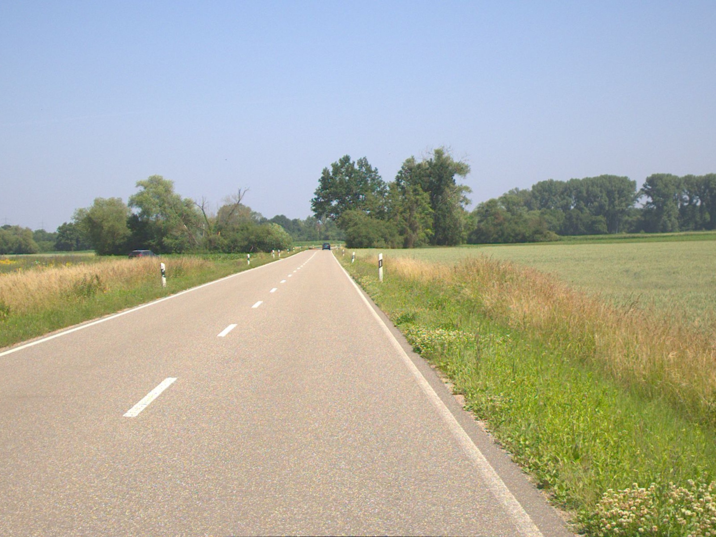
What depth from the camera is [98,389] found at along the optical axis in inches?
641

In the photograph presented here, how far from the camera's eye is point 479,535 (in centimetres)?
810

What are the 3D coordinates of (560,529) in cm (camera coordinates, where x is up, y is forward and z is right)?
(-140, 828, 109)

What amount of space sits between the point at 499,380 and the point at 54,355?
7.81m

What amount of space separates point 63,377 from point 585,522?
1039 cm

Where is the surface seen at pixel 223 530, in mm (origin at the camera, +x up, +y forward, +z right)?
(-1397, 8229, -724)

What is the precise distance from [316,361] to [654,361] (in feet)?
17.4

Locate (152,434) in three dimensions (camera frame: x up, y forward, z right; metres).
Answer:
(-1.32, 12.27, -1.64)

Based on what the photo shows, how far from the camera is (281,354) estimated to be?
2125 centimetres

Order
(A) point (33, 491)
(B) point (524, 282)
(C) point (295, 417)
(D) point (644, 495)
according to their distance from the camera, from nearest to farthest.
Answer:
(D) point (644, 495) < (A) point (33, 491) < (C) point (295, 417) < (B) point (524, 282)

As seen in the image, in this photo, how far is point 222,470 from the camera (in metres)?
10.3

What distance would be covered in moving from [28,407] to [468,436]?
4.54 m

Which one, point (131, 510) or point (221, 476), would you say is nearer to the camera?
point (131, 510)

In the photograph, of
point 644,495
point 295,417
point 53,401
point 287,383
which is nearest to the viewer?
point 644,495

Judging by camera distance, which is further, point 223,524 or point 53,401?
point 53,401

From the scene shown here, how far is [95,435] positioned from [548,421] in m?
3.69

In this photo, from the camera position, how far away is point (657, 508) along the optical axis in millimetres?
7507

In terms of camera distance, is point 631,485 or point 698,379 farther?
point 698,379

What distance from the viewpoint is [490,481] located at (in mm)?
9913

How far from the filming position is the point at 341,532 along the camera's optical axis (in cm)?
813

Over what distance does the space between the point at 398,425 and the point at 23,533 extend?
532 centimetres

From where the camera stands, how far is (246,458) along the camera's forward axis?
35.8ft

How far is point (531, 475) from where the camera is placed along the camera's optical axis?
33.5 feet
